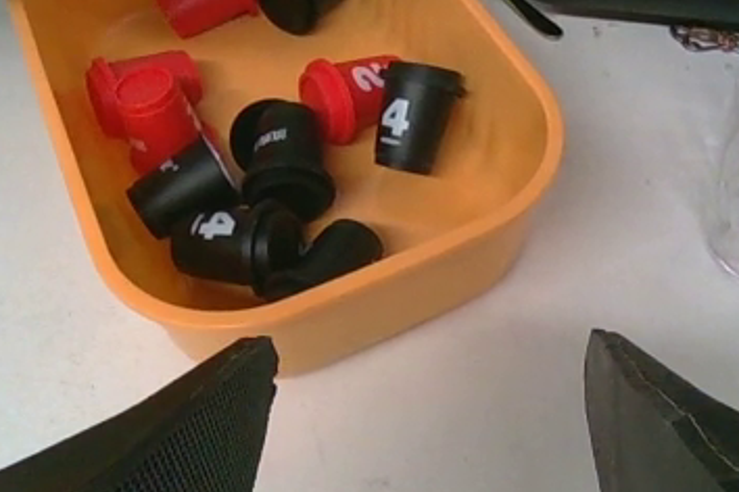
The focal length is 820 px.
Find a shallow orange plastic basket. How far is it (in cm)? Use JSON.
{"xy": [510, 138], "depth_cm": 32.0}
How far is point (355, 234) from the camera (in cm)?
30.2
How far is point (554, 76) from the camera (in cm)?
38.8
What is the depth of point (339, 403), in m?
0.293
